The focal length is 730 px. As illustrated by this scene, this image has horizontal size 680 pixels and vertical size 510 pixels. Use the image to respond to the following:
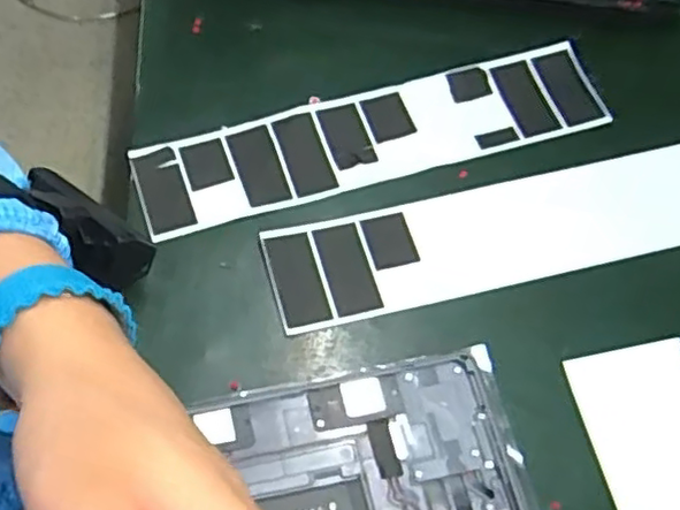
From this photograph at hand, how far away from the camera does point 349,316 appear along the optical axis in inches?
14.74

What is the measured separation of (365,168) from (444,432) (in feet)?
0.51

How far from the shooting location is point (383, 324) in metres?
0.38

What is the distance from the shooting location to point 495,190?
42.0 centimetres

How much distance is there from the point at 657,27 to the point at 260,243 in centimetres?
27.0

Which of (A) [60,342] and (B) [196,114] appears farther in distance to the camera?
(B) [196,114]

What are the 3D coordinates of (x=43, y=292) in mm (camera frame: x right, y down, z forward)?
(-100, 13, 233)

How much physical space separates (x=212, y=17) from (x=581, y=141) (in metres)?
0.23

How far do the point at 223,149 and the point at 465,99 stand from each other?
14.4 centimetres

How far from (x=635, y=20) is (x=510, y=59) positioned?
7.4 cm

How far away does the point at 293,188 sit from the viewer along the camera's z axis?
401 millimetres

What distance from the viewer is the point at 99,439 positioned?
0.20m

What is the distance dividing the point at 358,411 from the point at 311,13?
24.8cm

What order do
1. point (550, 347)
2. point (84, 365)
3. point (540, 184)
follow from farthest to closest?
point (540, 184), point (550, 347), point (84, 365)

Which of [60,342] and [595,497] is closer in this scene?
[60,342]

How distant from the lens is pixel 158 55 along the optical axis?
435 millimetres

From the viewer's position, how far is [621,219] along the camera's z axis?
0.44 metres

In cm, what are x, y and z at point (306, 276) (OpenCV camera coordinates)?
(-1.9, 1.1, 37.9)

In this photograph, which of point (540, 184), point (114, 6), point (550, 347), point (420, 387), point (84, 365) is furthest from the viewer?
point (114, 6)

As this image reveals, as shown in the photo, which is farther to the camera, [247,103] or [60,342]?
[247,103]

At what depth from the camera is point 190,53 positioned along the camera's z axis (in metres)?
0.43

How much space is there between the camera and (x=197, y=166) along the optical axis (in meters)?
0.40

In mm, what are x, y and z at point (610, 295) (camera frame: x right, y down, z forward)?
(132, 21, 391)
